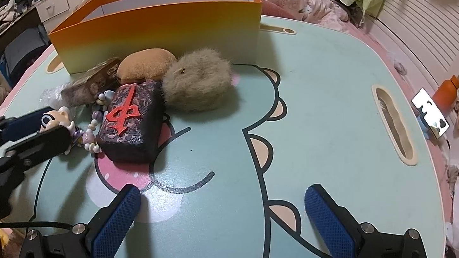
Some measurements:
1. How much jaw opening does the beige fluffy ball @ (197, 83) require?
I'd estimate 4.9 cm.
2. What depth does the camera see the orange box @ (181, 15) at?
Estimated at 14.2 cm.
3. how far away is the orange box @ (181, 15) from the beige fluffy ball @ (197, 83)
Straight line: 6.7 cm.
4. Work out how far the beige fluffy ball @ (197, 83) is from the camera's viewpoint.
Around 13.1 cm.
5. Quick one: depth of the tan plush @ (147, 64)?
The tan plush @ (147, 64) sits about 13.8 cm away.
